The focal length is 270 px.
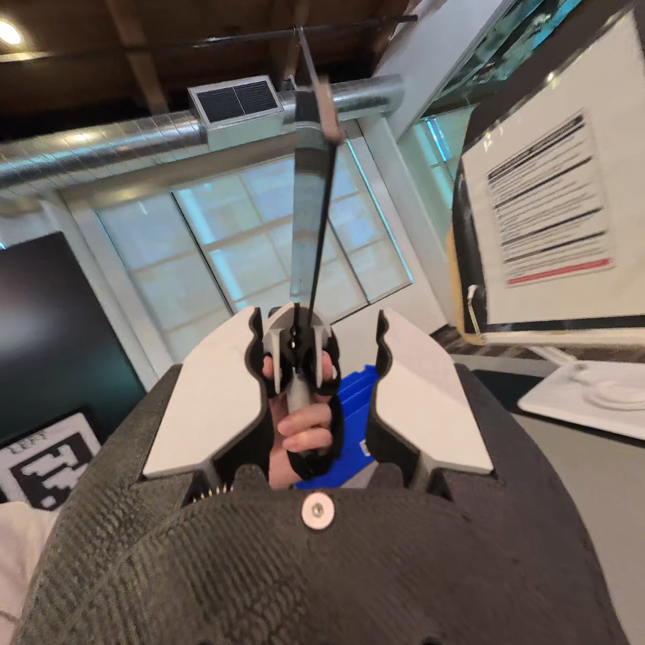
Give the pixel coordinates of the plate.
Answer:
[310,209]

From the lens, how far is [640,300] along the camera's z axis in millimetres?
272

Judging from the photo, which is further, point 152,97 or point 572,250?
point 152,97

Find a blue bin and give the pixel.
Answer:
(356,401)

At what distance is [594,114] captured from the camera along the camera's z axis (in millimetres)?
287

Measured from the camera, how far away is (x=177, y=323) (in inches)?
109.71

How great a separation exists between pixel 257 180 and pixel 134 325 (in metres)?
2.05

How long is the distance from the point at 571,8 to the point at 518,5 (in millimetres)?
1060

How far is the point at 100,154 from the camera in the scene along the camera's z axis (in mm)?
2002

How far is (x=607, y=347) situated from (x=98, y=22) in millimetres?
3214

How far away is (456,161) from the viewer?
406.9 centimetres

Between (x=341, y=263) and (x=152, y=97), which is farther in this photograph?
(x=341, y=263)

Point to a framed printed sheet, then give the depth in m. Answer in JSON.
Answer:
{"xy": [544, 209], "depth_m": 0.346}

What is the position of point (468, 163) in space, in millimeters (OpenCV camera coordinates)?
(235, -255, 435)

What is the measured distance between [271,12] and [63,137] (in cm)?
198.3

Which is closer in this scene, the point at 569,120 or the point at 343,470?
the point at 569,120

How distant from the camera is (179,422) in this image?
7.1 cm

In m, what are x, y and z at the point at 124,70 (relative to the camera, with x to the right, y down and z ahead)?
(-1.592, -2.033, 2.180)

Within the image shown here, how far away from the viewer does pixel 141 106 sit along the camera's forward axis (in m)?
2.46

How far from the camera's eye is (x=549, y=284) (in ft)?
1.15
